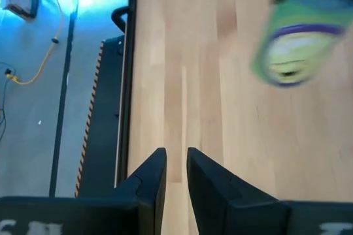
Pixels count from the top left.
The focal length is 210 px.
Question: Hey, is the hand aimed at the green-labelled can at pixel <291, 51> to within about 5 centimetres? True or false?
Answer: false

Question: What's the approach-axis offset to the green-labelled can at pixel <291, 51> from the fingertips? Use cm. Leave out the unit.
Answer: 10.5

